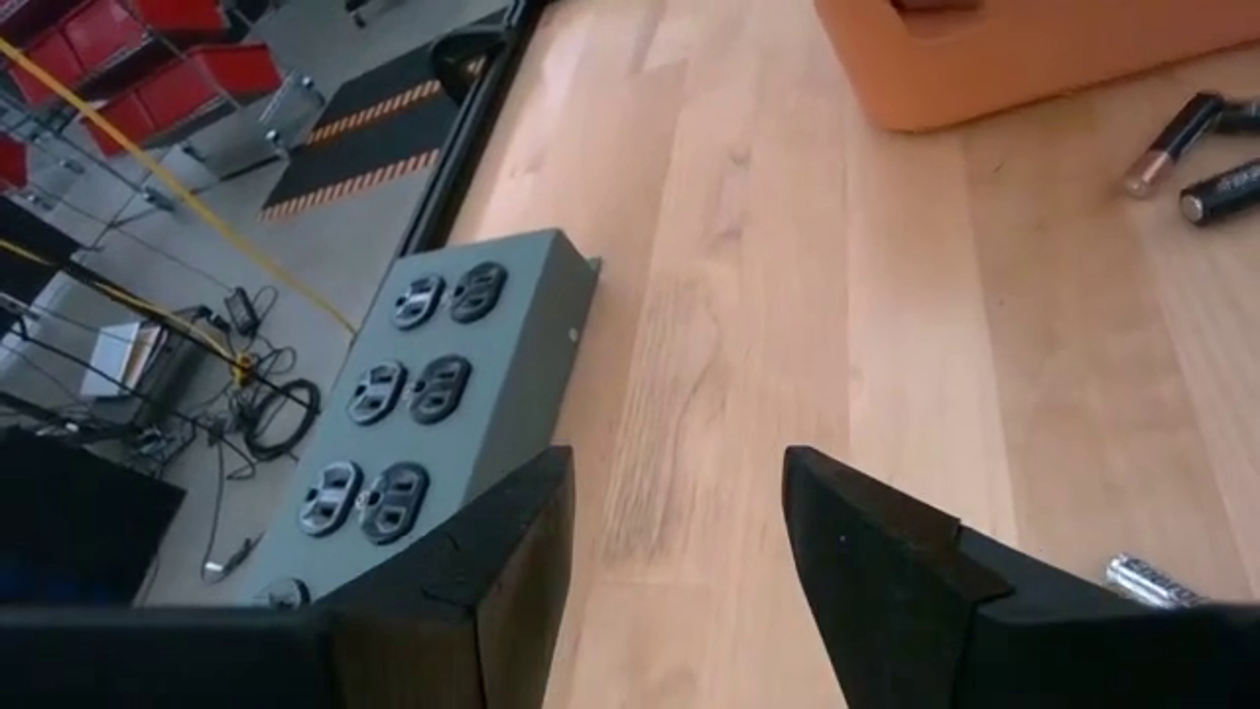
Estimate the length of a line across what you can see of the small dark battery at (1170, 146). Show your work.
Physical size ≈ 4.3 cm
Edges: (1130, 192), (1217, 93)
Apparent size = √((1217 - 1130)² + (192 - 93)²) = 132 px
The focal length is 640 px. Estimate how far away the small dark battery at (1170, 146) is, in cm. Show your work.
Depth = focal length × physical size / apparent size = 640 × 4.3 / 132 = 20.8 cm
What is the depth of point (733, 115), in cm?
34.0
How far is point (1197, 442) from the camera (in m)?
0.172
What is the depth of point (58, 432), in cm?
210.3
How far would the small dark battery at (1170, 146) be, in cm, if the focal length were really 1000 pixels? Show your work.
Depth = focal length × physical size / apparent size = 1000 × 4.3 / 132 = 32.6 cm
